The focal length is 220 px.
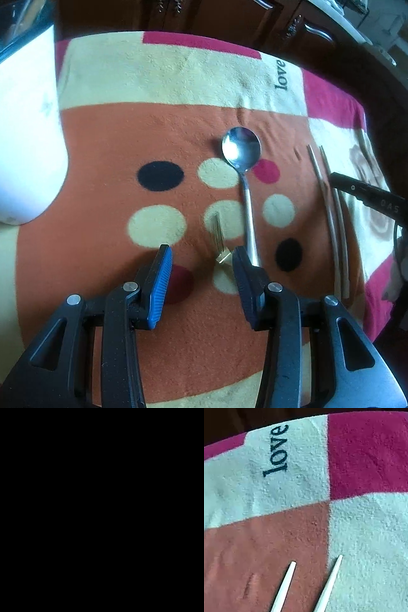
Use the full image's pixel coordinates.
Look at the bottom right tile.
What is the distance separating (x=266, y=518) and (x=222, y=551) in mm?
48

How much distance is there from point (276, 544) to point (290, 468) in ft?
0.239

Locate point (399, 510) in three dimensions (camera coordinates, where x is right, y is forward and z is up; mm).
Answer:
(73, 162, 3)

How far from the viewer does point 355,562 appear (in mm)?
145

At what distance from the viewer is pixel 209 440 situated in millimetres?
648

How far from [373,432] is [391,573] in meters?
0.129

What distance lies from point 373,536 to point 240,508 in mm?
123

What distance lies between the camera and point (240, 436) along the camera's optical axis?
0.227 meters

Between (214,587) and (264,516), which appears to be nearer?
(214,587)

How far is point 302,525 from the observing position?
0.177 meters

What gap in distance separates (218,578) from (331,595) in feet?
0.307

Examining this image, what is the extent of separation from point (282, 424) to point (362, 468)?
0.309ft

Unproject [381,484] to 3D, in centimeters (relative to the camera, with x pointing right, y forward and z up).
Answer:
(6.1, 17.6, 2.4)

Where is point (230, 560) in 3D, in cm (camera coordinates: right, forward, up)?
(-6.3, 17.2, -3.9)

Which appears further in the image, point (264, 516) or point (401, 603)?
point (264, 516)

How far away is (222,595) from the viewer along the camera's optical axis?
149 mm

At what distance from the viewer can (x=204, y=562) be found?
0.179 meters

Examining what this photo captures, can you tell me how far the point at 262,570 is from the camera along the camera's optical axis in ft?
0.517

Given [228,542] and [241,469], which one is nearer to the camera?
[228,542]

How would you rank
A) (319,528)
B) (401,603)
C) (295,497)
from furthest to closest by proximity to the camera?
(295,497) → (319,528) → (401,603)

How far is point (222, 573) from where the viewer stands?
0.540ft

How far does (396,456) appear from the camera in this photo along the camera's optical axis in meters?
0.181

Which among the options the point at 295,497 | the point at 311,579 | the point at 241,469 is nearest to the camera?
the point at 311,579
